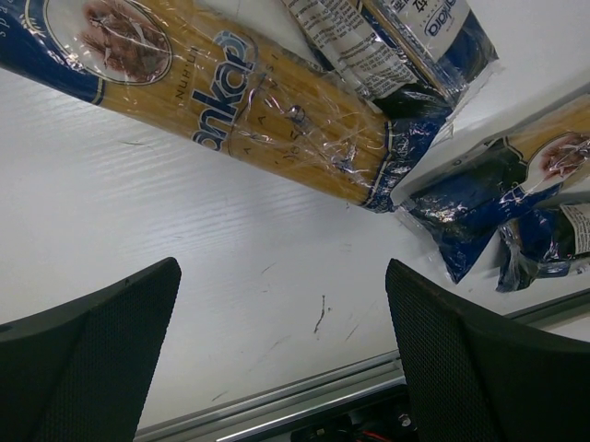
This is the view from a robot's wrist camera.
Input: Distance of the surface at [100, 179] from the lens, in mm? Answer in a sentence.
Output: The depth of the surface at [100, 179] is 223 mm.
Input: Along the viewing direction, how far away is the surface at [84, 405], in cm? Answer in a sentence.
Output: The distance between the lens and the surface at [84, 405] is 8.3 cm.
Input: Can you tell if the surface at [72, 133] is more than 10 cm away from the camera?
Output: Yep.
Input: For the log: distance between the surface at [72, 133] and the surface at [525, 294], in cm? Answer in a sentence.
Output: In the real scene, the surface at [72, 133] and the surface at [525, 294] are separated by 39.2 cm, point to point.
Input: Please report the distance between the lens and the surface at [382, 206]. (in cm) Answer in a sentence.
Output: The range from the camera to the surface at [382, 206] is 22.9 cm.
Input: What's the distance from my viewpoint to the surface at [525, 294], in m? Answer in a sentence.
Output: The surface at [525, 294] lies at roughly 0.342 m from the camera.
